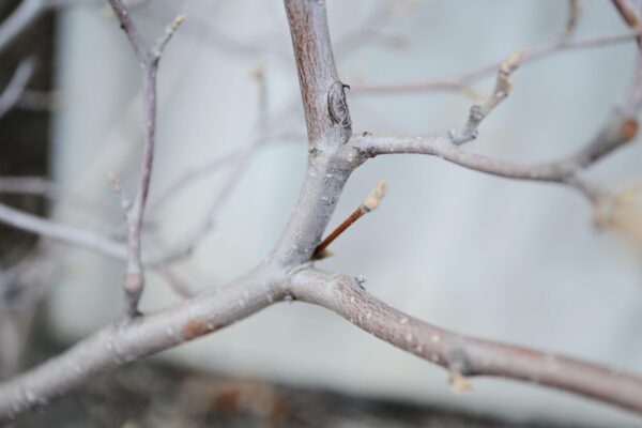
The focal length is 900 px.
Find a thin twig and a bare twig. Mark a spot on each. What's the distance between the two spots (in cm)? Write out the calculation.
Thin twig: pixel (490, 102), depth ≈ 31.3 cm
Bare twig: pixel (500, 166), depth ≈ 33.0 cm
Gap in the image plane ≈ 2.2 cm
Depth gap = 33.0 − 31.3 = 1.7 cm
Distance = √(gap in the image plane² + depth gap²) = √(2.2² + 1.7²) = 2.8 cm
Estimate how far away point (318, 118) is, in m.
0.321
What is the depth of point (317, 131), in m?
0.323
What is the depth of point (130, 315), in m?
0.379
